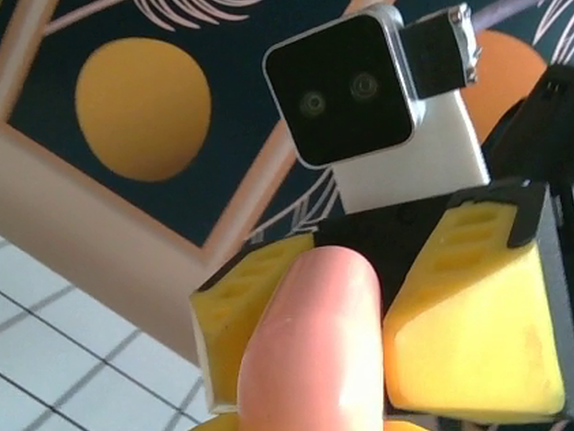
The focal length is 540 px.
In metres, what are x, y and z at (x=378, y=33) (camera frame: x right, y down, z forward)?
(0.027, -0.053, 0.162)

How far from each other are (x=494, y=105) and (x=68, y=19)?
52.7 cm

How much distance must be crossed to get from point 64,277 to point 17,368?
25.1 centimetres

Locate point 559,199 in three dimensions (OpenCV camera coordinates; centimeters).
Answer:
(8.5, -0.5, 16.5)

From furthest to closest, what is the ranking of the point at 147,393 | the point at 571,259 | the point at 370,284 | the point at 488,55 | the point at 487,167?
the point at 488,55 > the point at 147,393 > the point at 487,167 > the point at 571,259 > the point at 370,284

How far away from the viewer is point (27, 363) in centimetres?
52.8

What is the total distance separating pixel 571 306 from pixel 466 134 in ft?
0.197

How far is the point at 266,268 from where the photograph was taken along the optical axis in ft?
0.490

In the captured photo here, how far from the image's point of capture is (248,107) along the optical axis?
0.677m

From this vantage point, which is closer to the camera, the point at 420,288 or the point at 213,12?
the point at 420,288

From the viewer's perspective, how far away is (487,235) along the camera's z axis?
0.117m

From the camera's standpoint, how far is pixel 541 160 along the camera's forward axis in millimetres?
215

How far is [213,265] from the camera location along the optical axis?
2.375ft

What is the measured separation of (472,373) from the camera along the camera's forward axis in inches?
3.78

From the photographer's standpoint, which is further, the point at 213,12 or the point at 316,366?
the point at 213,12

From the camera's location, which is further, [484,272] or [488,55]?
[488,55]

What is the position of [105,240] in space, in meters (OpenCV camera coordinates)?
(-0.245, 0.035, 0.737)

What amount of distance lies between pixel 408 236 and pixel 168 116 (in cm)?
57.2

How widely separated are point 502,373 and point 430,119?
93 mm

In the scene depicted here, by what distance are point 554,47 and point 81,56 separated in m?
0.567

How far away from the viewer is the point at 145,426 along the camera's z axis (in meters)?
0.539

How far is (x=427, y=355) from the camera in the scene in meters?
0.094

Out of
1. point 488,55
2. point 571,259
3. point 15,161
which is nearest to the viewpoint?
point 571,259
